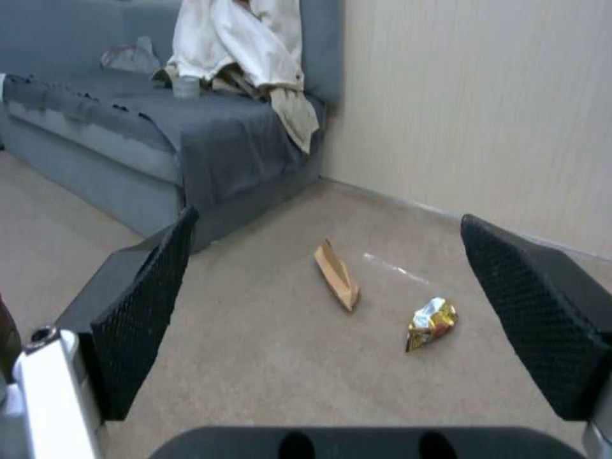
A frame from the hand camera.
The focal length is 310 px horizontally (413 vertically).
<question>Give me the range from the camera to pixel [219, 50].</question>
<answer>That's 1.087 m.</answer>
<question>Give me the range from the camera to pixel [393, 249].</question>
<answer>That's 0.938 m.</answer>
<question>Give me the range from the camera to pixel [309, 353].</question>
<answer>That's 0.616 m.</answer>
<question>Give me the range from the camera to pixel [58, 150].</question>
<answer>That's 1.143 m.</answer>
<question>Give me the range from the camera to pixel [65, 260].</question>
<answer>That's 0.834 m.</answer>
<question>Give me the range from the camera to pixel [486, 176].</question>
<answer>That's 1.048 m.</answer>
